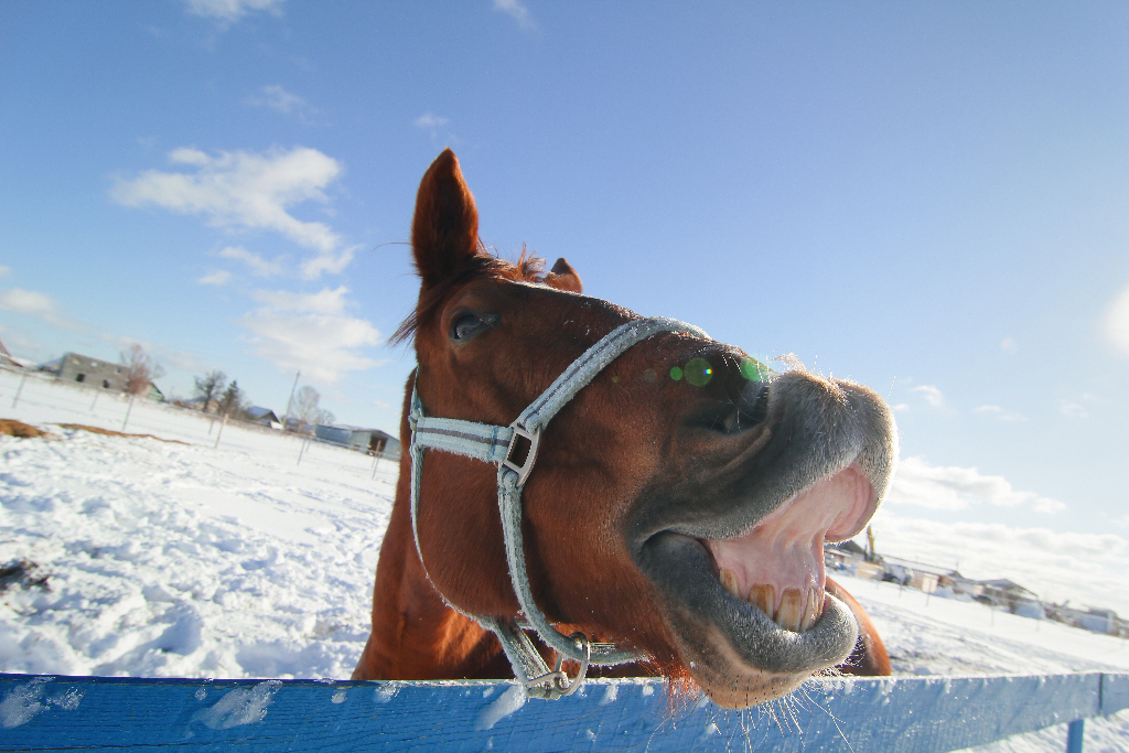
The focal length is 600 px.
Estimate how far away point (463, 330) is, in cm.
80.6
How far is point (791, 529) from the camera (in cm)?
51.1
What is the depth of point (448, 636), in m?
0.911
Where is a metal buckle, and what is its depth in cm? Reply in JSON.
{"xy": [559, 677], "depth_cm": 62.6}
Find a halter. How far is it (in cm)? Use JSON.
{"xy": [509, 504], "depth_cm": 66.0}
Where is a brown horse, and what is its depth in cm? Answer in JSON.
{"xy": [615, 488], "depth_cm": 58.4}
